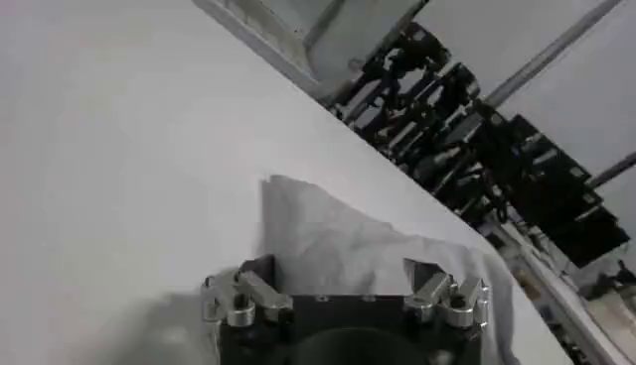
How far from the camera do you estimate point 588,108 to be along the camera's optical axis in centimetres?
204.4

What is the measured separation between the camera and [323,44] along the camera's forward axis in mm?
1014

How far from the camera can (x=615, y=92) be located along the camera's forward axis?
1.992 metres

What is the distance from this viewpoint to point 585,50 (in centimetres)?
176.2

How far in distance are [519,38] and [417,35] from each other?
0.913 meters

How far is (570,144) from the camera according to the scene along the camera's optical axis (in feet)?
7.346

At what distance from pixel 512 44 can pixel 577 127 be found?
3.037 feet

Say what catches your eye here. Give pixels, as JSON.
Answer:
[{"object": "grey shirt", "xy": [348, 243]}]

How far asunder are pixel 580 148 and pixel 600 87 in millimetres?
484

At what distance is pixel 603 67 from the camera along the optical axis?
1.859 m

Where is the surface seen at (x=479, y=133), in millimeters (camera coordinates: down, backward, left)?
(-229, -1397, -687)

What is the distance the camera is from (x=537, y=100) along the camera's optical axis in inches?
76.16

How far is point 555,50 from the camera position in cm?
173.0

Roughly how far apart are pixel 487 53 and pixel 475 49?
0.261 ft

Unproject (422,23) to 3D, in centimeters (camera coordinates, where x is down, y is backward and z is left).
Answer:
(-75.2, -149.7, -47.7)
